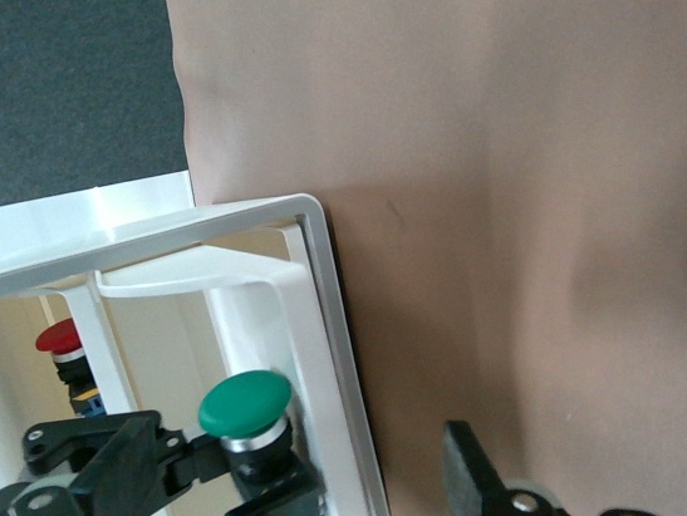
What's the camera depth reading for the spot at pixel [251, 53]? 37.3 cm.
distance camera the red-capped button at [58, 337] 29.3 cm.
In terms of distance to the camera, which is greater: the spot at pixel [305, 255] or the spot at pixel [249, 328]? The spot at pixel [305, 255].
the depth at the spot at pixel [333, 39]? 26.3 cm.
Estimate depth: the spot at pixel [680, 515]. 15.2 cm.
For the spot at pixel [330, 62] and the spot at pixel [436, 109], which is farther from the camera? The spot at pixel [330, 62].
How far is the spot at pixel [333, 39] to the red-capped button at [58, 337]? 24.1 cm.
